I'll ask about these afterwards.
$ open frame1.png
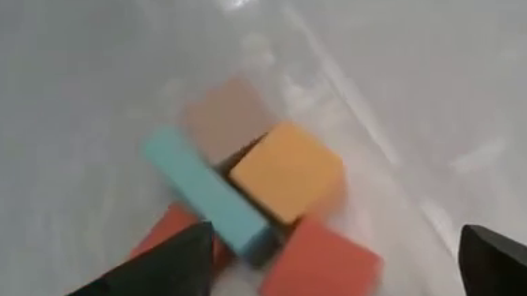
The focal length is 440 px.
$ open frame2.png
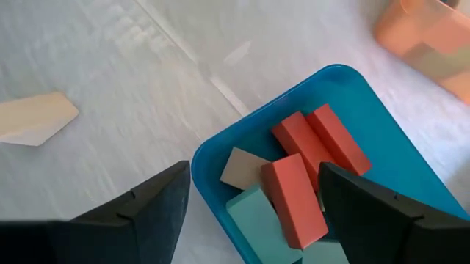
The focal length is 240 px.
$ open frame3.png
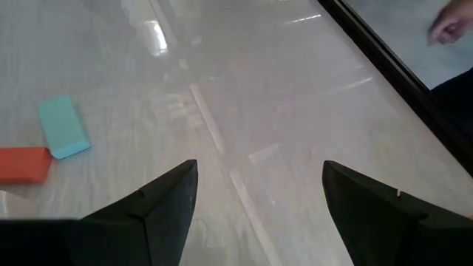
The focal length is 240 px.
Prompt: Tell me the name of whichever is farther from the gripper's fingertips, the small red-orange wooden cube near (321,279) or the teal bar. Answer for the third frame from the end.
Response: The teal bar

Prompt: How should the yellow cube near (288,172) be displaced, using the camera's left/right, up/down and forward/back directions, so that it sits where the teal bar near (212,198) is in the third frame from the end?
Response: Left by 28mm, down by 9mm, forward by 3mm

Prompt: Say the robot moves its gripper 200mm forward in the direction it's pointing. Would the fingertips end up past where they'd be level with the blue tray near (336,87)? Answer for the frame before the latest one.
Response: Yes

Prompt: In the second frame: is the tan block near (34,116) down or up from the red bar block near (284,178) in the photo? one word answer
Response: Up

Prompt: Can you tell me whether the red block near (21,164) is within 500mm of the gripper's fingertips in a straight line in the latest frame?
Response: Yes

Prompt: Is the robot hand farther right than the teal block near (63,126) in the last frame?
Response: Yes

